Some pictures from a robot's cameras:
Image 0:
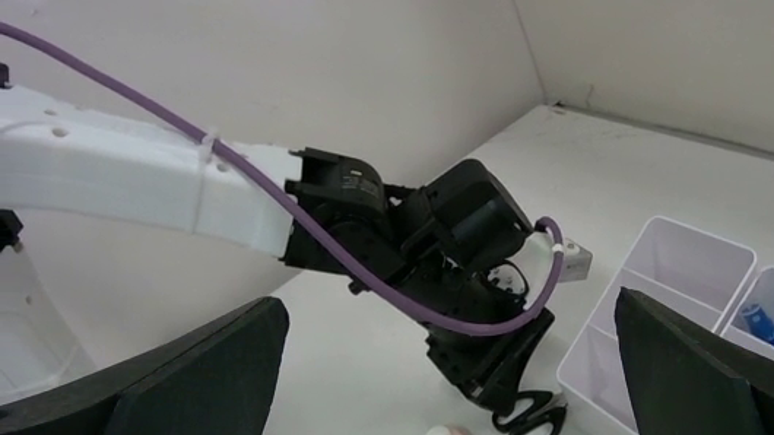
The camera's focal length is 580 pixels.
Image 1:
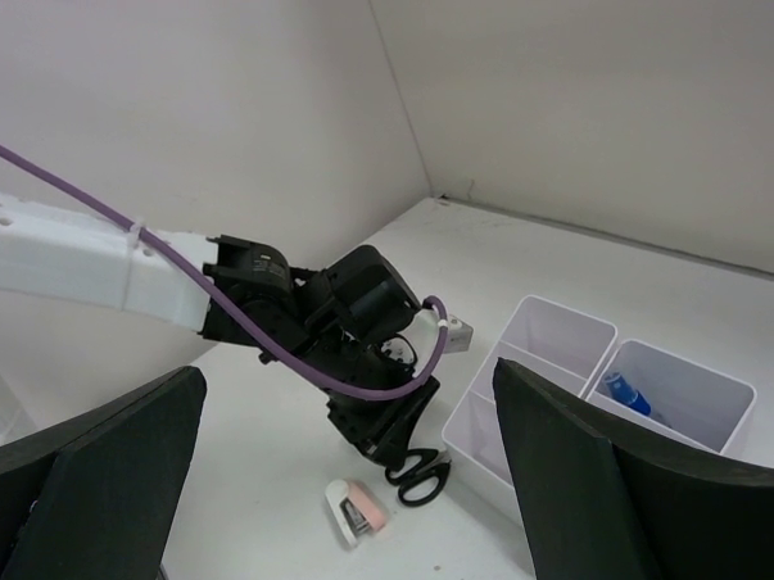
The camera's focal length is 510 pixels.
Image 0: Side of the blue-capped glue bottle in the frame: right.
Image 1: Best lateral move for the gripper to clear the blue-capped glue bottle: left.
